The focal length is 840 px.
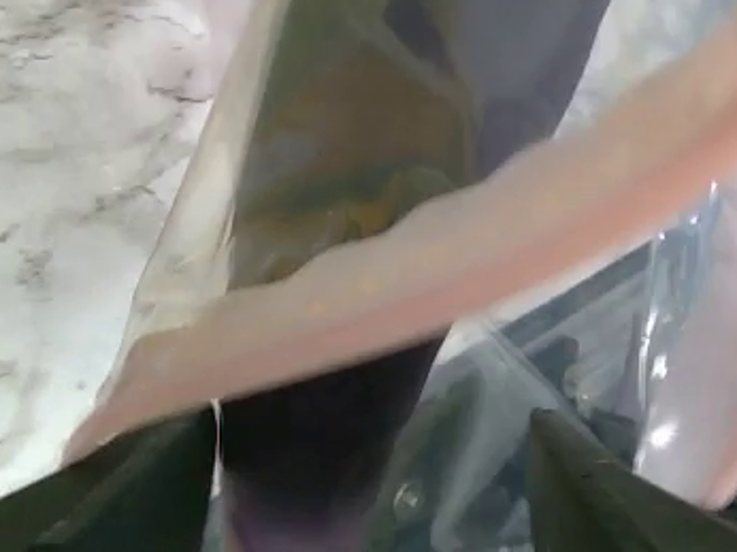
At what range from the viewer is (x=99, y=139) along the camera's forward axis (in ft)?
1.040

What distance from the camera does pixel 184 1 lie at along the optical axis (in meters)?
0.328

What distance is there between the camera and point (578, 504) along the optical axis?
0.103 m

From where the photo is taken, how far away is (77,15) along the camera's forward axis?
30.0 centimetres

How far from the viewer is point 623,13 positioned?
0.557m

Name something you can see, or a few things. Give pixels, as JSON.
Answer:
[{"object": "purple eggplant", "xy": [329, 489]}, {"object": "pink zipper", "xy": [522, 218]}]

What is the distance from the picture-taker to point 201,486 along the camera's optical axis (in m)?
0.137

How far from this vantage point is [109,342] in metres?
0.342

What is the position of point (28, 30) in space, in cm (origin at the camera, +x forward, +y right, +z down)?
(28.9, -11.5, -8.2)

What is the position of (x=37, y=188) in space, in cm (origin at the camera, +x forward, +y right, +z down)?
(30.5, -11.9, -3.1)

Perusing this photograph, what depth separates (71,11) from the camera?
0.298 m

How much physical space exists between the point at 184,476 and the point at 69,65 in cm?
21.8

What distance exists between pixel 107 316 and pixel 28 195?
0.060 metres

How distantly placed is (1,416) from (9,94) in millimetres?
119

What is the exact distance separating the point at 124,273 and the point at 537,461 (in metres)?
0.244
